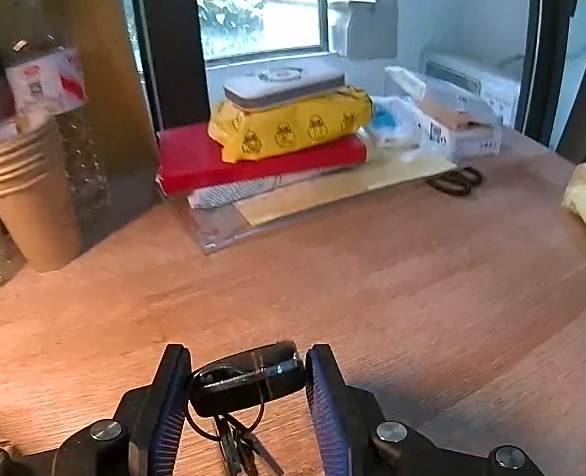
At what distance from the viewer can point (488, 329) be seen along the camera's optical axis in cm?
22.2

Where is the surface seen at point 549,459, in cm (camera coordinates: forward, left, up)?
(15.0, -13.3, -10.8)

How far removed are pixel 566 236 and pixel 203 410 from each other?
12.54 inches

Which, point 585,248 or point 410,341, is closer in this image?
point 410,341

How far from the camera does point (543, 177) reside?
36.7cm

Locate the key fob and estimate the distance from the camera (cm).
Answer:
(253, 377), 11.2 cm

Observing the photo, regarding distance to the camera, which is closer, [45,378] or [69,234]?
[45,378]

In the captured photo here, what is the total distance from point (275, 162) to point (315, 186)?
41mm

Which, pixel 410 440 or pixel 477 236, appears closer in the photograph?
pixel 410 440

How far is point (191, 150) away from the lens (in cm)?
34.4

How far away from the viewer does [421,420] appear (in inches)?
7.08

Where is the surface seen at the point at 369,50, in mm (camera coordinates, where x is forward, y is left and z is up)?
(1977, -430, 997)

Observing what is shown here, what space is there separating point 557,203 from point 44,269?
45.7 cm

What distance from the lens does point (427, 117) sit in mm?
388

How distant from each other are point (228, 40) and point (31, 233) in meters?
2.19

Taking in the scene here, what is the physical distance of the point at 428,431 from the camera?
6.86 inches

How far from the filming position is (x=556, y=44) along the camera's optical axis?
2.327 feet

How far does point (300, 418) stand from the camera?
0.18m
